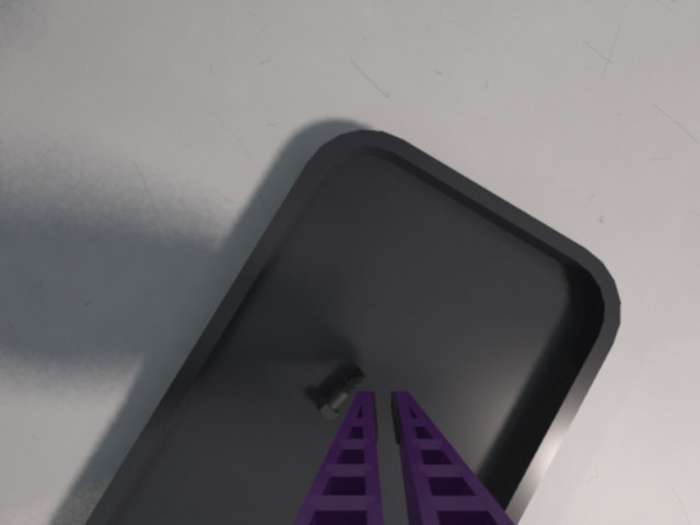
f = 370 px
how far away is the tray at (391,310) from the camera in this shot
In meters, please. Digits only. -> 0.140
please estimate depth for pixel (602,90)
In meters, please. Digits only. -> 0.151
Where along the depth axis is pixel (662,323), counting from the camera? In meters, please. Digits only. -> 0.147
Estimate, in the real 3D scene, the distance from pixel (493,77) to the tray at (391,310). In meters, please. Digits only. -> 0.104
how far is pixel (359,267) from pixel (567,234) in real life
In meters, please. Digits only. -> 0.085
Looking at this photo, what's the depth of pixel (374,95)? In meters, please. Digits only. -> 0.147
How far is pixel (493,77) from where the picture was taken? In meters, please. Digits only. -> 0.149
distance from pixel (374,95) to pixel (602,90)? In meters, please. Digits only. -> 0.094
